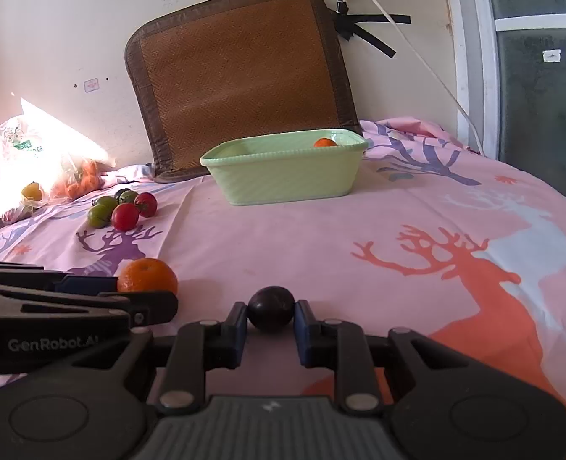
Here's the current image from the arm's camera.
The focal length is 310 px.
depth to pixel x=75, y=190 (millimeters) = 498
pixel x=87, y=336 depth value (millimeters) = 85
shallower of pixel x=304, y=217 and pixel x=455, y=35 = pixel x=304, y=217
pixel x=200, y=68 z distance from camera (millimeters) = 500
